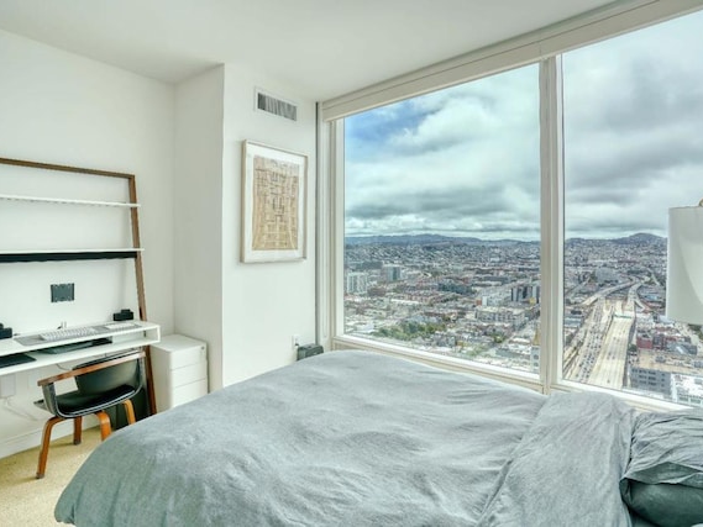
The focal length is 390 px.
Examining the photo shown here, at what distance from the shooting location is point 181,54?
2.83 m

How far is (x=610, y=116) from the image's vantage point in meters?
2.29

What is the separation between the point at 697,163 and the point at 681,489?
6.27ft

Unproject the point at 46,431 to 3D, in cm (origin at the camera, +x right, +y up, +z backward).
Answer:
(-177, -98, -231)

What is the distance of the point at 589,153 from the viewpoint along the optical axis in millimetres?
2376

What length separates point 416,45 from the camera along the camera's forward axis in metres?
2.66

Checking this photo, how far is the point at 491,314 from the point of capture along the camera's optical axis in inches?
113

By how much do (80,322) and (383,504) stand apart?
2.80 m

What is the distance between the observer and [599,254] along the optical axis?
7.76 ft

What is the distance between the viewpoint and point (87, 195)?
9.56ft

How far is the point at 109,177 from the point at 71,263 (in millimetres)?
704

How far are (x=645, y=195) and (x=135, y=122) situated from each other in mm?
3635

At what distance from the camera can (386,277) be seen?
3550 millimetres

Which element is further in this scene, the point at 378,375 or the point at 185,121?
the point at 185,121

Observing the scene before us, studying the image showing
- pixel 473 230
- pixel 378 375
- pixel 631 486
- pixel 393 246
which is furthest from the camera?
pixel 393 246

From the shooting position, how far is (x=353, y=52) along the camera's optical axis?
2.77 metres

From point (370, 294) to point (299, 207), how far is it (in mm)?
1035

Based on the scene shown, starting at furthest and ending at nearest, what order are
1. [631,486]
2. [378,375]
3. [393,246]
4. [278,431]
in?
[393,246], [378,375], [278,431], [631,486]

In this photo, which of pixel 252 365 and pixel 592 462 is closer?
pixel 592 462

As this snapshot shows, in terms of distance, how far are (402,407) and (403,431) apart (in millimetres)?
210

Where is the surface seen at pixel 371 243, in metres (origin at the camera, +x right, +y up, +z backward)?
(0.19, 0.19, -3.64)

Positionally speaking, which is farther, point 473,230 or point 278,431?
point 473,230

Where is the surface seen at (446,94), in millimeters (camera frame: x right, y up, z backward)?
(760, 1345, -3056)
